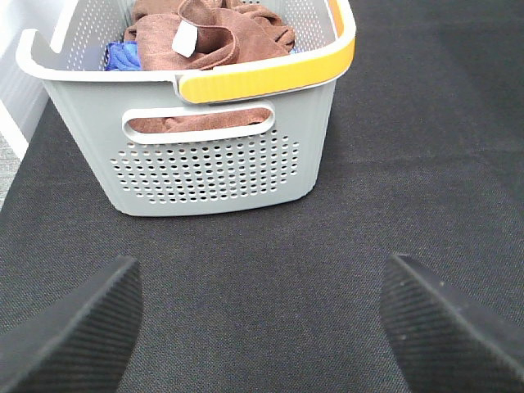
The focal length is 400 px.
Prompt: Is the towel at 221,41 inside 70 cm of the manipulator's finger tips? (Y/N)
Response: Y

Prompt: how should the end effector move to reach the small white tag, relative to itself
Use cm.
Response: 7.9 cm left, 5.8 cm up and 37.5 cm forward to reach the small white tag.

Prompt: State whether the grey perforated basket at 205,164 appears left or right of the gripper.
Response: Left.

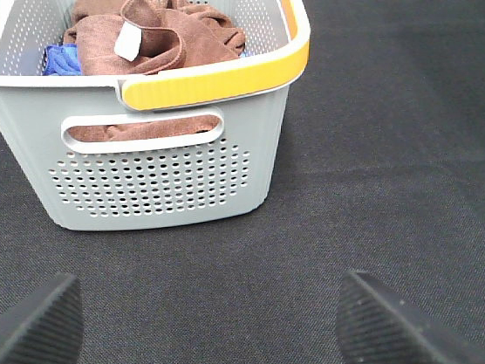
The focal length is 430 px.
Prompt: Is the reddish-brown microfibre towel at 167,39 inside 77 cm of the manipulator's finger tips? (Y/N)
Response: Y

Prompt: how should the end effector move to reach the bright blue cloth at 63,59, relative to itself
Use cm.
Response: 15.9 cm left, 3.6 cm up and 41.4 cm forward to reach the bright blue cloth.

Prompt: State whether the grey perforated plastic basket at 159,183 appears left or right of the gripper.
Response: Left.

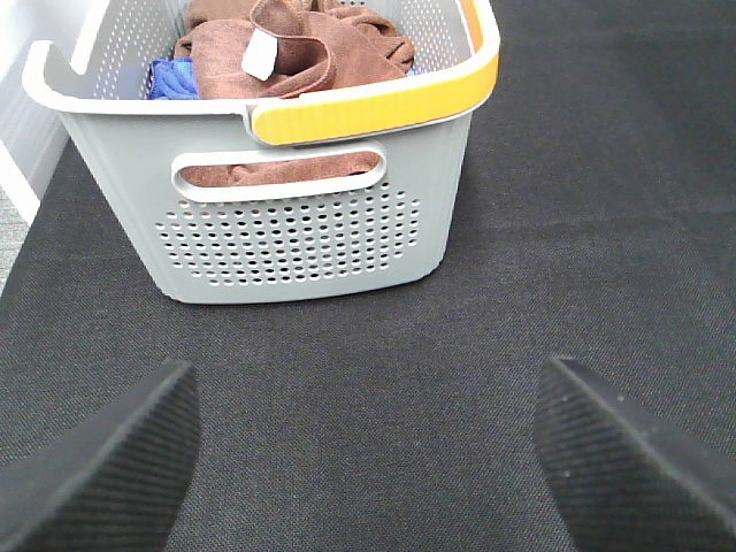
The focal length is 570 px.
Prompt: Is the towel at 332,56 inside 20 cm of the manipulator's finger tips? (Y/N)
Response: N

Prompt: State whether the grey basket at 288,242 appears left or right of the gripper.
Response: Left.

